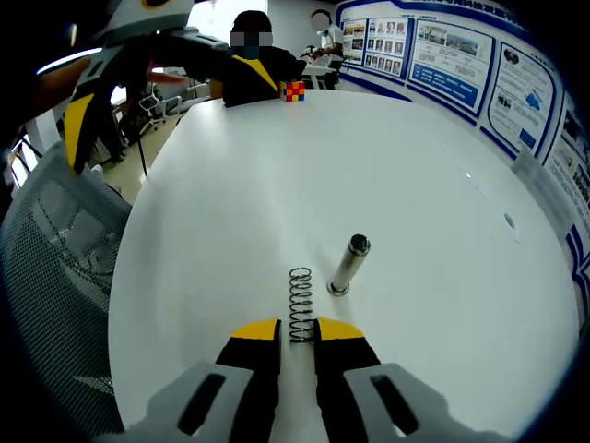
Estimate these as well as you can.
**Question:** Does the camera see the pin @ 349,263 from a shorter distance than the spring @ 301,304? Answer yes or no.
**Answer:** yes

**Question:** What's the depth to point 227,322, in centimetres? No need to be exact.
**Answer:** ~12 cm

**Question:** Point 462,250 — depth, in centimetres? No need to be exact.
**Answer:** ~16 cm

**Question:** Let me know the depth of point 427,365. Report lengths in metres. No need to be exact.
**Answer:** ~0.09 m

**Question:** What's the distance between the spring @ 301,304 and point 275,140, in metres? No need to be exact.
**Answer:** ~0.25 m

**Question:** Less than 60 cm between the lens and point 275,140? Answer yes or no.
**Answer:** yes

